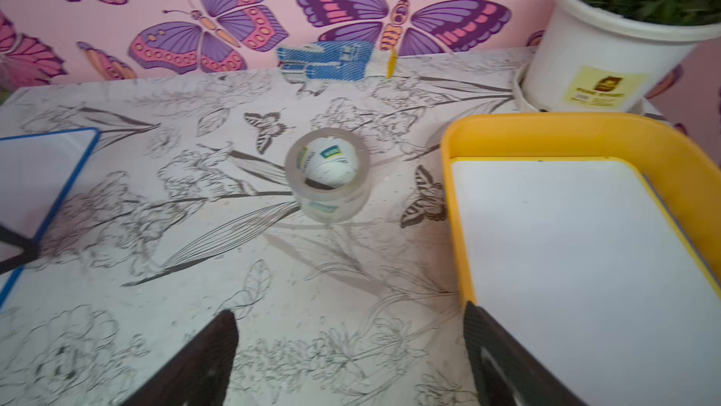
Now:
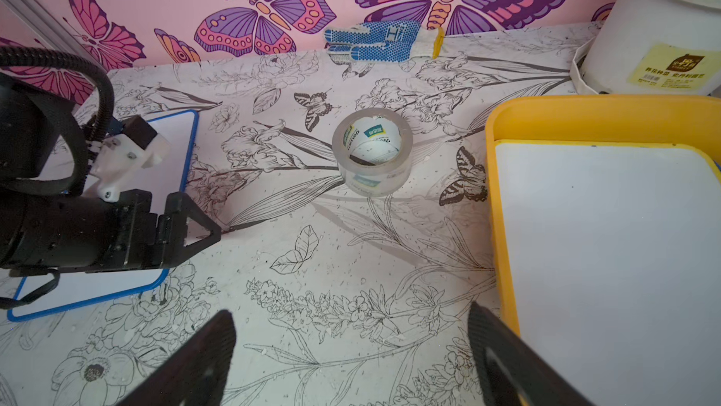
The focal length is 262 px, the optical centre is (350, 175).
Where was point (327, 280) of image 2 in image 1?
[282, 323]
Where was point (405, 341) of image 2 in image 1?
[371, 386]
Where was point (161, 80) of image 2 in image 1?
[86, 99]
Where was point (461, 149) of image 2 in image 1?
[419, 168]
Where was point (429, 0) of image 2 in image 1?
[380, 22]
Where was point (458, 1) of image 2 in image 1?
[408, 24]
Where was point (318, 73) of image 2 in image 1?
[270, 92]
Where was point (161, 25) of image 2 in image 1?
[86, 37]
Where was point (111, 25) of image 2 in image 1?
[20, 36]
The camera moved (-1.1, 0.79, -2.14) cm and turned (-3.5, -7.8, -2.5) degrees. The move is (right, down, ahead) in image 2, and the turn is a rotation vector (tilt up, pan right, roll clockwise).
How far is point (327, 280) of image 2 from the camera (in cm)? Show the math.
In image 1: (282, 323)
Lens distortion: small, but non-square pixels can throw off triangulation
Depth by eye ≈ 29.7 cm
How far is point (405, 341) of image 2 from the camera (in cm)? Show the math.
In image 1: (371, 386)
Lens distortion: small, but non-square pixels can throw off triangulation
Depth by eye ≈ 25.7 cm
